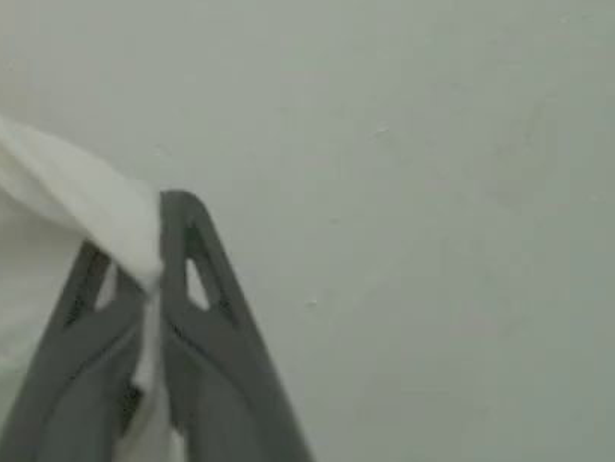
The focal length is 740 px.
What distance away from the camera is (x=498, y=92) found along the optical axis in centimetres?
22.6

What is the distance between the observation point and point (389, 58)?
0.216m

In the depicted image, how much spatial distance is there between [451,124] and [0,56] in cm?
13.3

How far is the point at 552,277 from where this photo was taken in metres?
0.257

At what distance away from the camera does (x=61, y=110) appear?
0.206 m

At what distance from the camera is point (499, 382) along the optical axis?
275 millimetres

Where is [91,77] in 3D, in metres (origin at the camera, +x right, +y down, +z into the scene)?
(-0.061, -0.043, 0.204)

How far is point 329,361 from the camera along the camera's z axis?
0.861ft

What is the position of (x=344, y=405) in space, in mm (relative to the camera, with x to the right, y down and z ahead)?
(11, 59, 272)

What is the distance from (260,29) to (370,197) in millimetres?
63

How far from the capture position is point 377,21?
0.689ft

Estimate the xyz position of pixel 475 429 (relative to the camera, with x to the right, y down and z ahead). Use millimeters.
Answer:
(56, 67, 284)

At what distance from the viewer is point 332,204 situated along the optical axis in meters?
0.235

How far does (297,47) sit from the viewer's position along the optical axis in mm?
210
